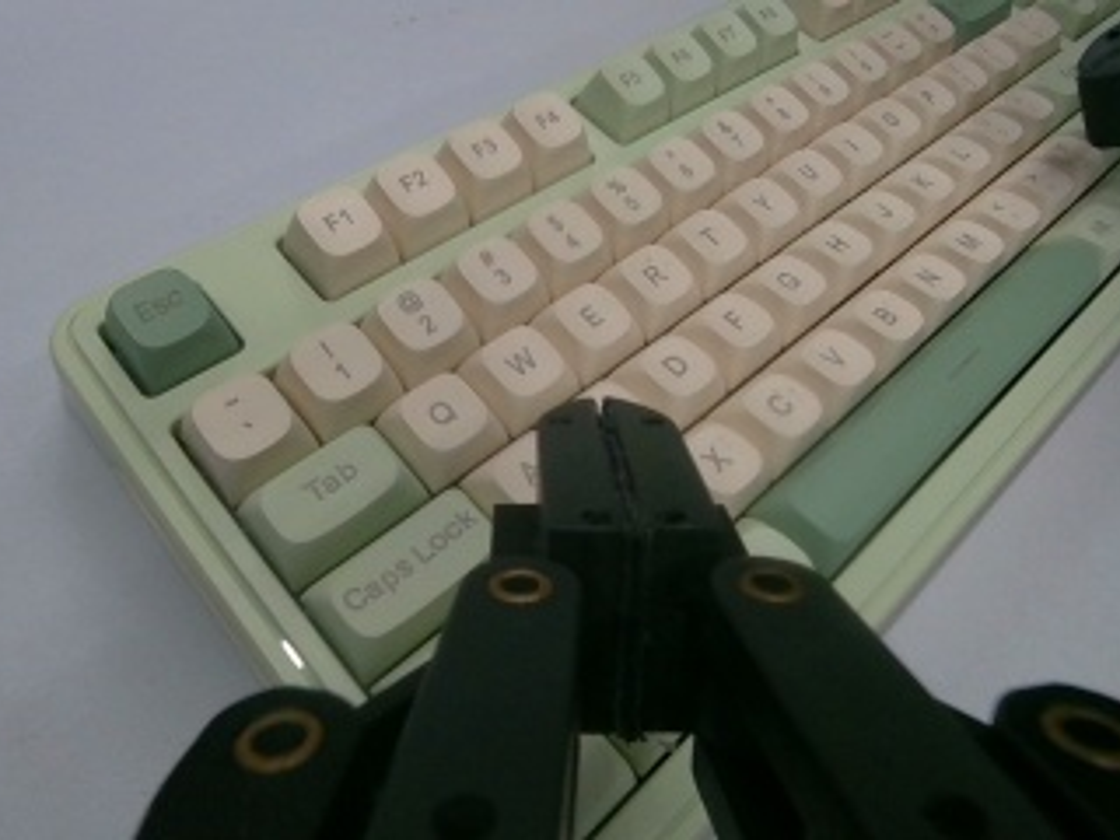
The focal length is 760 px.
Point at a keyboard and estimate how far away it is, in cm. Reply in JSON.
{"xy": [792, 236], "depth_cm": 17.8}
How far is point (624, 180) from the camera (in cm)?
17.0
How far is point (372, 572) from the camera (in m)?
0.120
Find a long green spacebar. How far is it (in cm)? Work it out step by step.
Location: (859, 470)
Opposite edges: (904, 365), (968, 429)
Size in the image = √((968 − 904)² + (429 − 365)²) = 91 px
Actual size ≈ 1.8 cm
Distance = focal length × actual size / size in the image = 760 × 1.8 / 91 = 15.0 cm
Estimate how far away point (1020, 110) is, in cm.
21.0
